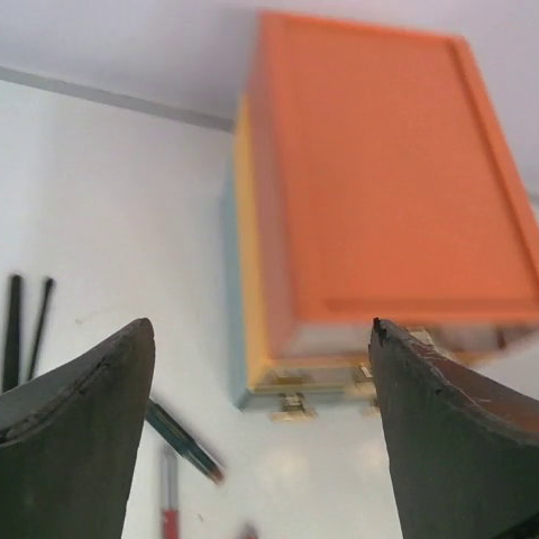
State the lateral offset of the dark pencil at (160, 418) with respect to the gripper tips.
0.086 m left
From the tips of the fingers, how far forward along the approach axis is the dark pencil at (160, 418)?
roughly 0.079 m
